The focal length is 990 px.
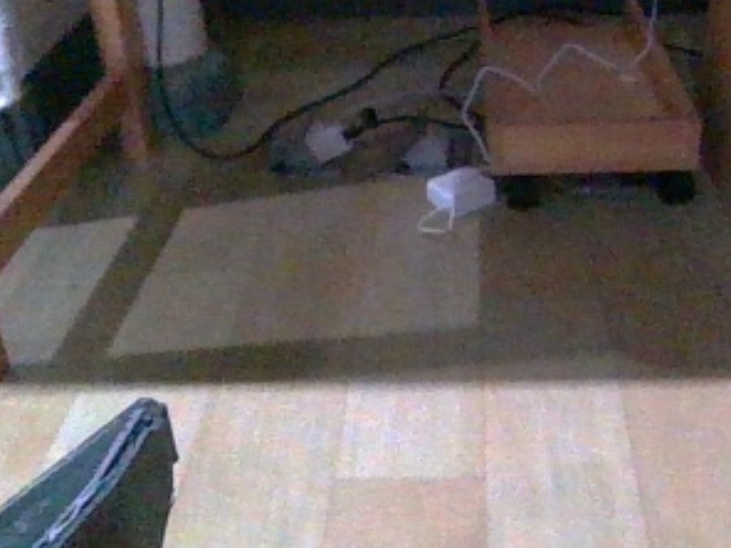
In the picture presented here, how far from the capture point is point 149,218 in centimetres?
124.7

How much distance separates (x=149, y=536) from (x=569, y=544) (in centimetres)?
72.9

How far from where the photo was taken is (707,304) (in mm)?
1022

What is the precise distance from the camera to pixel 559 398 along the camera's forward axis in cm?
92.4

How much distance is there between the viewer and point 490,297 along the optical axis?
3.487 feet

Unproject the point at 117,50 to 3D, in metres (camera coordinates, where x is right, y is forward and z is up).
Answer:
(-0.309, 1.266, 0.282)

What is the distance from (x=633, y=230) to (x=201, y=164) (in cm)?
58.9

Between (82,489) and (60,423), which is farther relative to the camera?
(60,423)

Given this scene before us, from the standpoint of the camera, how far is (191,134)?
1445 mm

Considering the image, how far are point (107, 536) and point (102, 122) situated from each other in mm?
1228

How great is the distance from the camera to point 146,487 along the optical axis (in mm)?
98

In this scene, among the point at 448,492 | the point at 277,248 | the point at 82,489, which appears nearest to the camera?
the point at 82,489

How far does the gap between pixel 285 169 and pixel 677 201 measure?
1.707 ft

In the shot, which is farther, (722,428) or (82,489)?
(722,428)

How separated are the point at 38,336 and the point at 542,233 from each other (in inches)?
22.27

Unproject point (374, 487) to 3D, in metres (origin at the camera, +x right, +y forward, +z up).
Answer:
(0.009, 0.849, -0.180)

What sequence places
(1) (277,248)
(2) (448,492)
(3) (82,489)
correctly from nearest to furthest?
(3) (82,489)
(2) (448,492)
(1) (277,248)

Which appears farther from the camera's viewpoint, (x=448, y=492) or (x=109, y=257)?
(x=109, y=257)

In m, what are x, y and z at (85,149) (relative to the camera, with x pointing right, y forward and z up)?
(-0.329, 1.205, 0.150)

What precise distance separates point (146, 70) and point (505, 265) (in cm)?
58.2

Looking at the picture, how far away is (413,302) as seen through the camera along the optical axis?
1.064 m

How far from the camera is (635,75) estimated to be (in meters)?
1.323

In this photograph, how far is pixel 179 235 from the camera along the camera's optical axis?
3.970 feet
